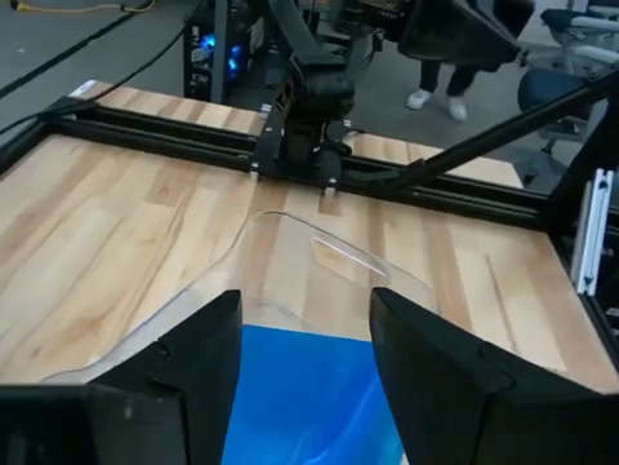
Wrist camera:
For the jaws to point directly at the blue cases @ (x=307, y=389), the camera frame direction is down.
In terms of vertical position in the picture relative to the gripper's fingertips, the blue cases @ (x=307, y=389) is further down.
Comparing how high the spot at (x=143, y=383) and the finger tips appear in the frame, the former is lower.
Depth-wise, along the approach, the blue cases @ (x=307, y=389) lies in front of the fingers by 12.3 cm.
